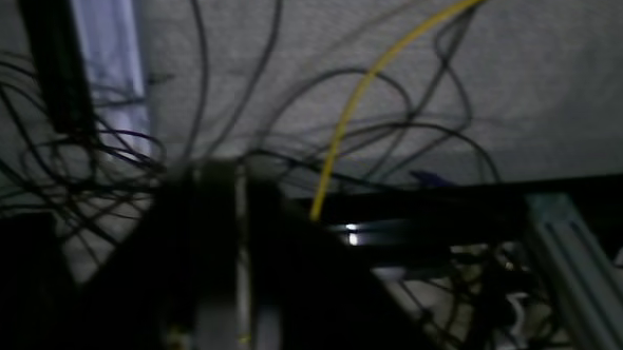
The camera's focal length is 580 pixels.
> distance camera the surface at (222, 100)
Measure in cm. Number only.
68.2
> What's the 3D distance the surface at (450, 42) to the surface at (543, 183)? Measure in cm. Number only.
26.1
> I want to know how far the surface at (392, 188) is from the camera. Measure in cm. Number only.
79.0
> what depth is the surface at (447, 174) at
Measure in cm. Number only.
78.6
> Give me the range from the camera to the surface at (534, 60). Measure in cm. Number only.
70.0
> Could you estimate how far the surface at (450, 42) is from the camera? Measure in cm. Number only.
67.2
